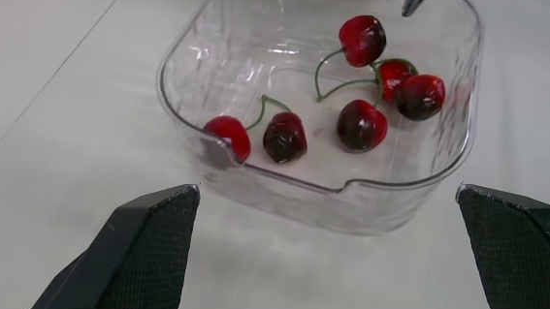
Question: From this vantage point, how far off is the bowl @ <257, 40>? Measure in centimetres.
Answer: 29.1

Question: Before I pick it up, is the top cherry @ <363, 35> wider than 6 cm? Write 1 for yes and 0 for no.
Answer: 0

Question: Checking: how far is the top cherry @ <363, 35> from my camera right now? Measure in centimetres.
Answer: 24.5

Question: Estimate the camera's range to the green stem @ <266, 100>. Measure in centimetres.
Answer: 26.9

